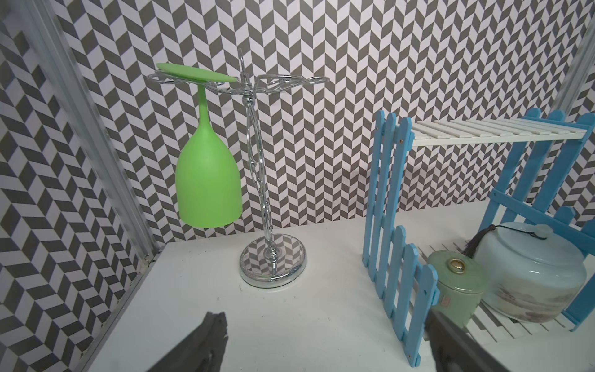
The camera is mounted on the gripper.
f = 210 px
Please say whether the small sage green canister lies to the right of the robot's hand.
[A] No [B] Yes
[B] Yes
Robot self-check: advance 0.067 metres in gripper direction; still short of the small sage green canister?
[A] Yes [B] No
[A] Yes
